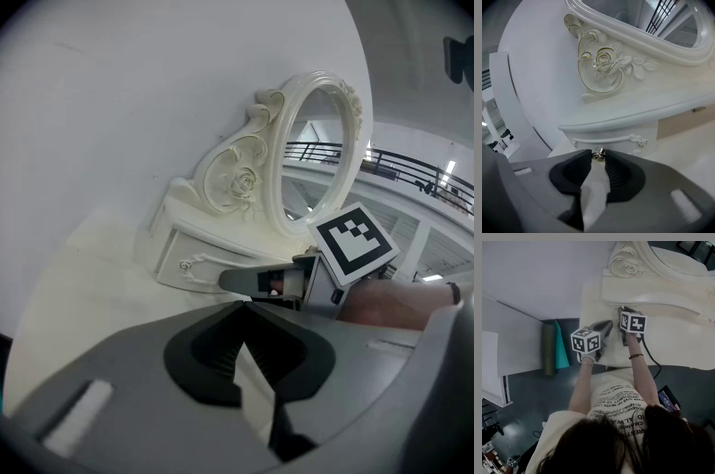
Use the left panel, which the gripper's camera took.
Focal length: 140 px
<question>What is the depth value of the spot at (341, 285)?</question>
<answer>83mm</answer>
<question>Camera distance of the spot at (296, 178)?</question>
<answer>3375mm</answer>
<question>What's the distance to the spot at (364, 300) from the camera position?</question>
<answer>77mm</answer>
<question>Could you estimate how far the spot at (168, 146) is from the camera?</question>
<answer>222mm</answer>
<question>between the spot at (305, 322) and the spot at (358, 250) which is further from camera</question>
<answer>the spot at (358, 250)</answer>
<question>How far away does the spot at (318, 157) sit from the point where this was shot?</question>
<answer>3285mm</answer>
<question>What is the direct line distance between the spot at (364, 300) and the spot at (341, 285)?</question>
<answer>26mm</answer>
